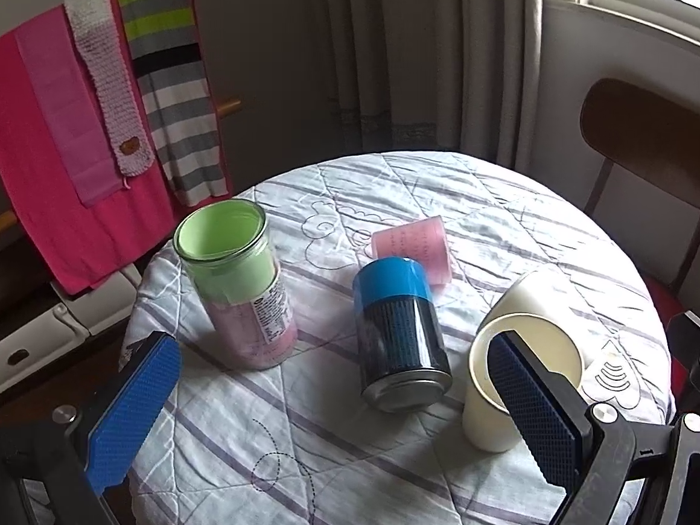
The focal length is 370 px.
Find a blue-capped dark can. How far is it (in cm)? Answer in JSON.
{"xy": [405, 367], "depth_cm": 21.8}
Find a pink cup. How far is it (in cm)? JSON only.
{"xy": [422, 242], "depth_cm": 31.3}
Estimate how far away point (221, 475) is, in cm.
21.7
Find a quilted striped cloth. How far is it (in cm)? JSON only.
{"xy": [157, 5], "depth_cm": 78.2}
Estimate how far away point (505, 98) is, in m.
0.774
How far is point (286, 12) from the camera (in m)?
1.260
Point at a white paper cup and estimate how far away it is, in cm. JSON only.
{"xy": [489, 425], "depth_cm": 17.9}
